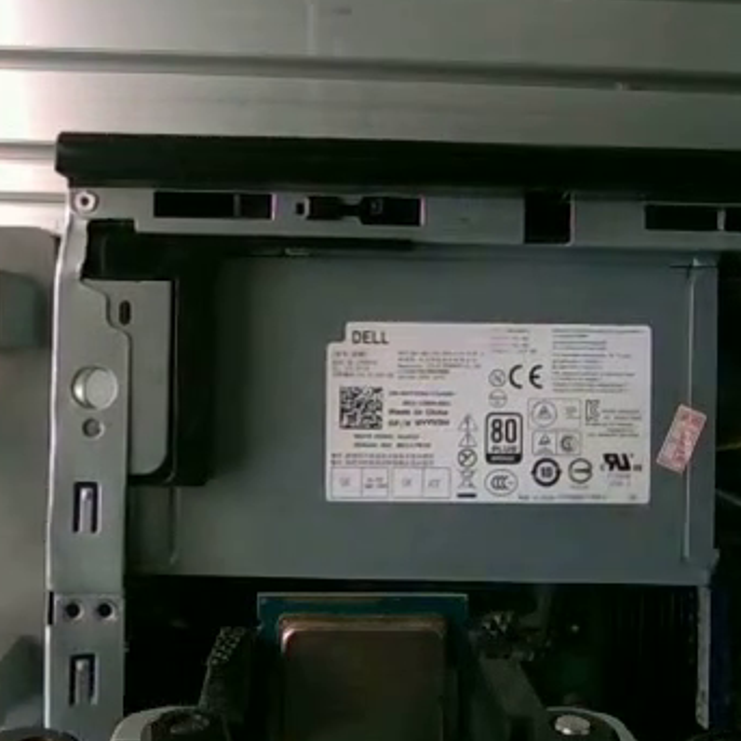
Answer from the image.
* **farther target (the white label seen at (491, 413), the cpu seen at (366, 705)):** the white label
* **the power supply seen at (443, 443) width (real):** 3.1 inches
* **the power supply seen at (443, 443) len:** 4.5 inches
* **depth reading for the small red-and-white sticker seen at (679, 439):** 8.1 inches
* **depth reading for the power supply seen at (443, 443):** 8.0 inches
